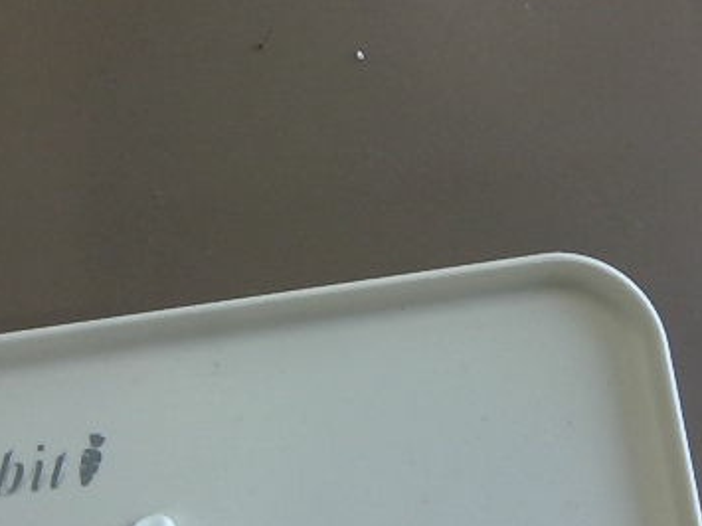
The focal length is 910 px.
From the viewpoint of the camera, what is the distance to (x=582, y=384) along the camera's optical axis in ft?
0.997

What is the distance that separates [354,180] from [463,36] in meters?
0.066

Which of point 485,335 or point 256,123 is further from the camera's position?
point 256,123

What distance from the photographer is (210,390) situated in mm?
319

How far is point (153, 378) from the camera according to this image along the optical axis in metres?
0.322

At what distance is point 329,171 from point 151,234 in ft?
0.220

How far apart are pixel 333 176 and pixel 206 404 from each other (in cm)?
8.9

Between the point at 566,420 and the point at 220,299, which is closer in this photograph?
the point at 566,420

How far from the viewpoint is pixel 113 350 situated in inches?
12.73

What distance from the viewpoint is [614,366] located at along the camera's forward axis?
0.303m

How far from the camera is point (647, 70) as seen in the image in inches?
12.38

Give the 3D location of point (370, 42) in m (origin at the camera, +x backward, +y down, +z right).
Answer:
(-0.328, -0.080, 0.007)

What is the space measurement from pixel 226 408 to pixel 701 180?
0.591ft

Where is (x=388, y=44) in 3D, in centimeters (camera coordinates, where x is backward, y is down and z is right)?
(-32.7, -7.9, 1.4)

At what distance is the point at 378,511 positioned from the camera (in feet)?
1.011

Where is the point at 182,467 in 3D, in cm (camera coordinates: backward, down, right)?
(-31.7, 6.8, -5.6)

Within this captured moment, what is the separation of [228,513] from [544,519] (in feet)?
0.341

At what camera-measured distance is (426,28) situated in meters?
0.326

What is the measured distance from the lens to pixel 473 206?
31.7 centimetres

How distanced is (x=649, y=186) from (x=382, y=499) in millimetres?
139

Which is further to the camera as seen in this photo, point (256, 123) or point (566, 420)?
point (256, 123)
